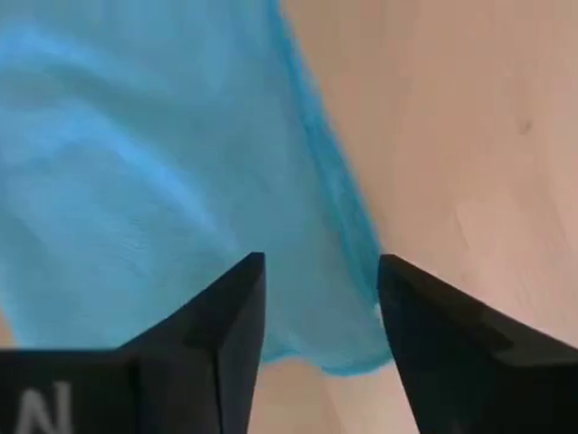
Operator: Depth check: is the point at 453,358 in front of the point at 184,23 from the camera's point of view? True or false?
Robot: True.
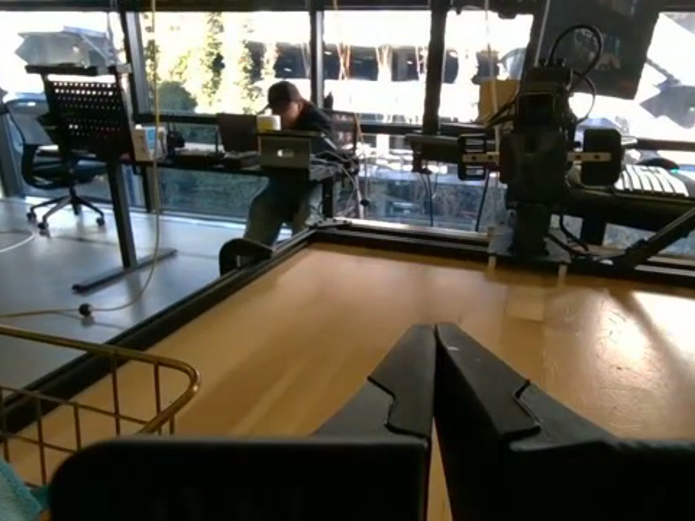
Operator: Depth check: is the point at 188,225 in front of the point at 685,116 from the camera's point of view? True or false?
Robot: False.
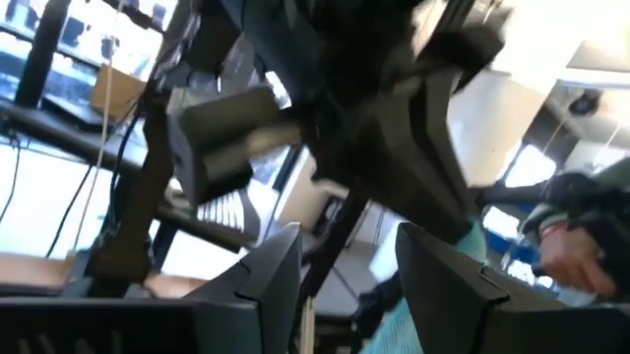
Operator: Depth check: is the point at 461,288 in front of the point at 489,108 from the camera's point of view? True or false?
Robot: True.
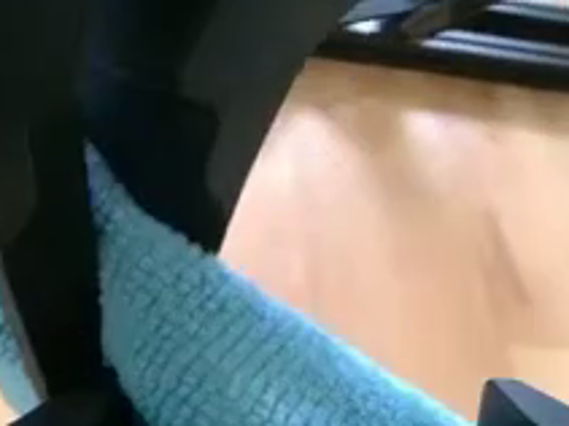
Operator: Depth check: is the point at 271,208 in front of the point at 475,44 from the camera's point of view? True or false?
Robot: True.
